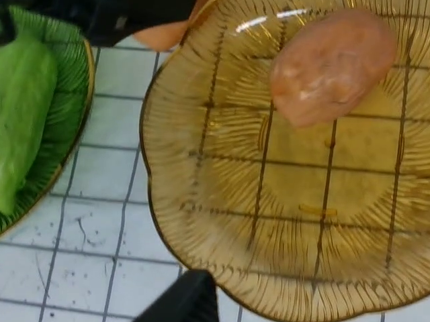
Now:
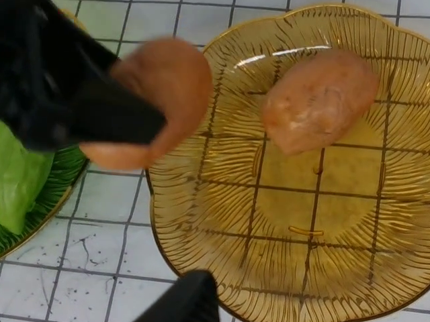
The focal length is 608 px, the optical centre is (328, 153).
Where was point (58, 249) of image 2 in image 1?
[53, 229]
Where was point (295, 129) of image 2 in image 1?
[306, 99]
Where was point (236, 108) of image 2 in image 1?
[239, 74]
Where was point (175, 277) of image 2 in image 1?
[177, 263]
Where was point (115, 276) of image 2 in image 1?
[115, 257]
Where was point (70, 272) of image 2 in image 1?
[66, 254]
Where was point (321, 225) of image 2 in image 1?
[334, 203]
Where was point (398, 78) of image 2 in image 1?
[419, 39]
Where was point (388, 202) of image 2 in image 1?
[408, 179]
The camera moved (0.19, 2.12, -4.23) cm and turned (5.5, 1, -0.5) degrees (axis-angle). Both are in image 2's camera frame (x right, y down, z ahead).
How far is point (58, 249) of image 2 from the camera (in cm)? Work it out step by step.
Same point in image 1: (53, 229)
Lens distortion: small
Corrected for the turn = (53, 229) rotated by (-5.5, -1, 0.5) degrees = (34, 288)
Shift in y = 288 − 249 = 39 px
Pixels from centre = 288 − 153 = 135 px
Depth = (focal length × move down − pixels from centre × move ahead) ÷ shift = (608 × 2.12 − 135 × (-4.23)) ÷ 39 = (1288.96 − (-571.05)) ÷ 39 = 1860.01 ÷ 39 = 47.7 cm
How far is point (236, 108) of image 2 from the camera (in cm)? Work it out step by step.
Same point in image 1: (239, 74)
Lens distortion: small
Corrected for the turn = (239, 74) rotated by (-5.5, -1, 0.5) degrees = (229, 132)
Shift in y = 132 − 108 = 24 px
Pixels from centre = 132 − 153 = -21 px
Depth = (focal length × move down − pixels from centre × move ahead) ÷ shift = (608 × 2.12 − (-21) × (-4.23)) ÷ 24 = (1288.96 − 88.83) ÷ 24 = 1200.13 ÷ 24 = 50.0 cm
